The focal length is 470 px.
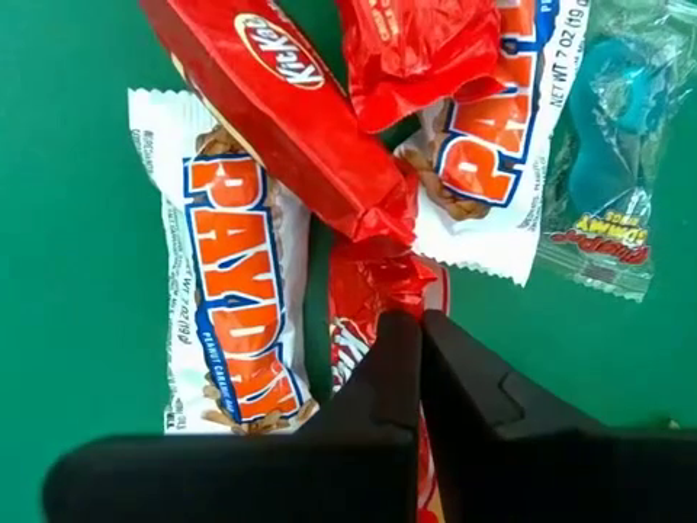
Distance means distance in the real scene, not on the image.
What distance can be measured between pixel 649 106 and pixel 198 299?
0.401 feet

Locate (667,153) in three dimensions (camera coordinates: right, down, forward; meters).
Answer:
(0.086, -0.029, 0.123)

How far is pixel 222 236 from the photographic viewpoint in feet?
0.354

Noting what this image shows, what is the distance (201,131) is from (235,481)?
8.9 cm

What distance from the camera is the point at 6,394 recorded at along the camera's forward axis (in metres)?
0.138

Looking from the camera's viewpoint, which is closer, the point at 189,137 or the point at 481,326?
the point at 189,137

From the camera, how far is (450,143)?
3.89 inches

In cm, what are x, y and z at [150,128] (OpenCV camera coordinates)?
(-4.5, -3.0, 10.9)

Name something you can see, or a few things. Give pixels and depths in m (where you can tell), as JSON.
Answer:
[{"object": "red wrapper", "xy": [366, 313]}, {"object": "KitKat bar", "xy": [285, 105], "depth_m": 0.091}]

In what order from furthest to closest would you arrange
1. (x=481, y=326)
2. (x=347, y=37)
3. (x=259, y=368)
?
(x=481, y=326)
(x=259, y=368)
(x=347, y=37)

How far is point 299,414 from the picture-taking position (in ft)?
0.403

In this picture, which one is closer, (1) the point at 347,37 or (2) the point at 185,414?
(1) the point at 347,37

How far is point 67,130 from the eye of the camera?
0.117 meters

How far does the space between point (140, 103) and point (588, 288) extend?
0.127 metres

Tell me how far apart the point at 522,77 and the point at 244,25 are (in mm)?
56

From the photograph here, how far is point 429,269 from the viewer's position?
0.362 ft

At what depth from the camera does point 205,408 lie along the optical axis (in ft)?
0.395

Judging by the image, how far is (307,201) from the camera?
99mm
